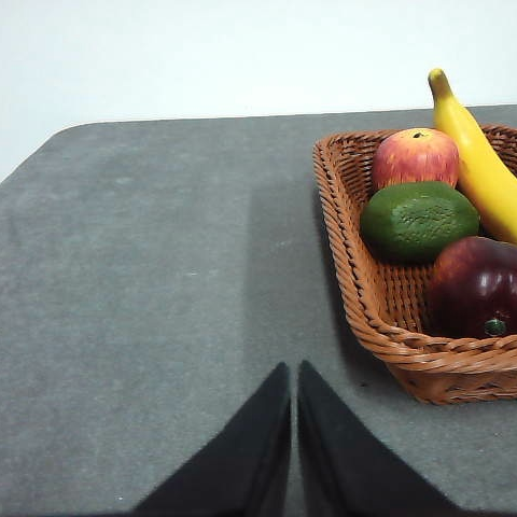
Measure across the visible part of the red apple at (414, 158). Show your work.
Physical span ≈ 6.6 cm
Opposite edges: (372, 159), (458, 157)
Apparent span = sqrt((458 - 372)^2 + (159 - 157)^2) = 86 px
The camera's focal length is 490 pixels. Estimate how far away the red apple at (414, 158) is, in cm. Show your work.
Distance = focal length * physical span / apparent span = 490 * 6.6 / 86 = 37.6 cm
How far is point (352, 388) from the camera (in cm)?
27.1
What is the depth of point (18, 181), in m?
0.526
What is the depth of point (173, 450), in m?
0.241
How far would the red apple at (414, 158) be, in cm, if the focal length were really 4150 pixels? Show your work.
Distance = focal length * physical span / apparent span = 4150 * 6.6 / 86 = 318.5 cm
